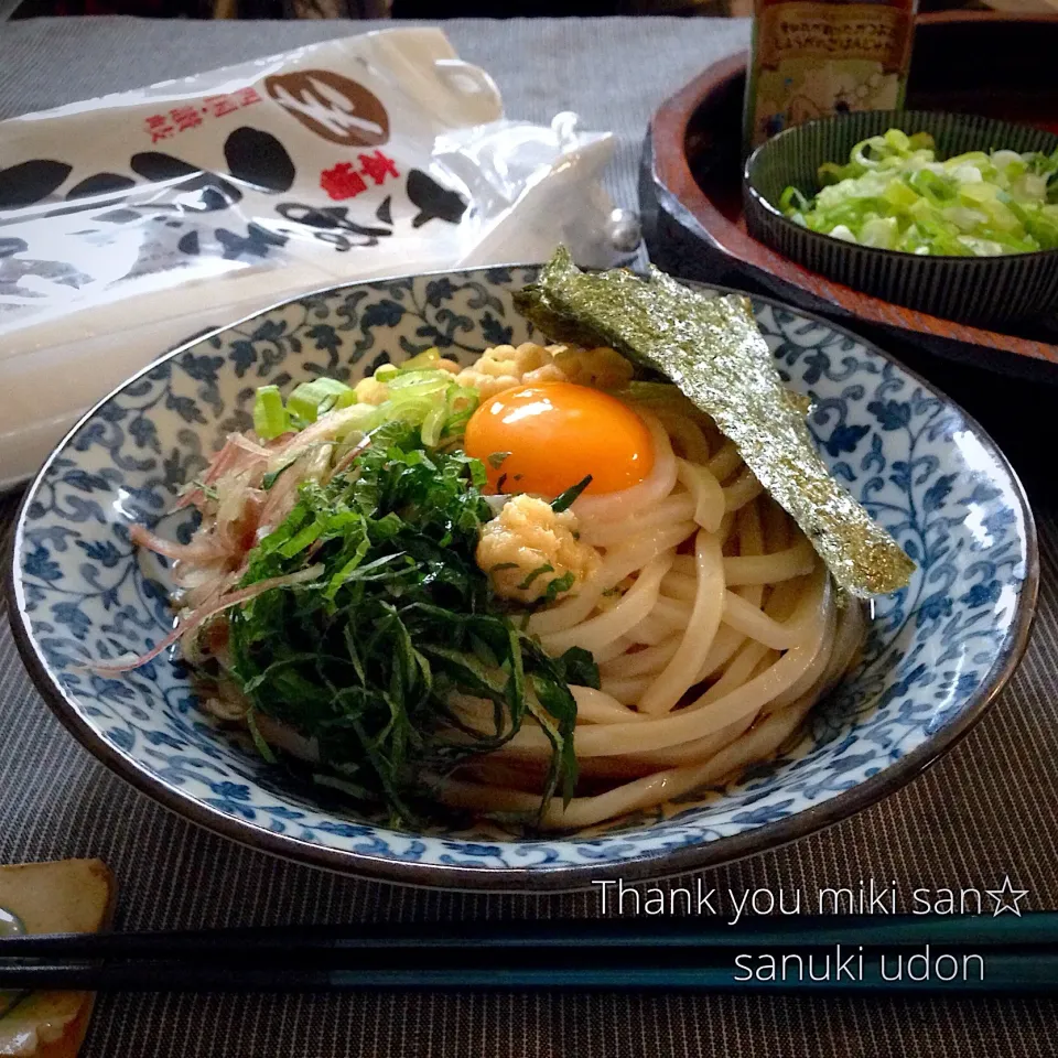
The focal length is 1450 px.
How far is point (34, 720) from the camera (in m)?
0.391
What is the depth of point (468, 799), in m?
0.354
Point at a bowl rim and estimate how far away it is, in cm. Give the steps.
Position in the image: (559, 872)
Edge pixels: (42, 694), (991, 702)
Size in pixels = sqrt((991 - 42)^2 + (702 - 694)^2) = 949 px
True size ≈ 19.5 cm
Depth = focal length * true size / size in pixels = 1450 * 19.5 / 949 = 29.8 cm
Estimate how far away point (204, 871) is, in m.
0.347
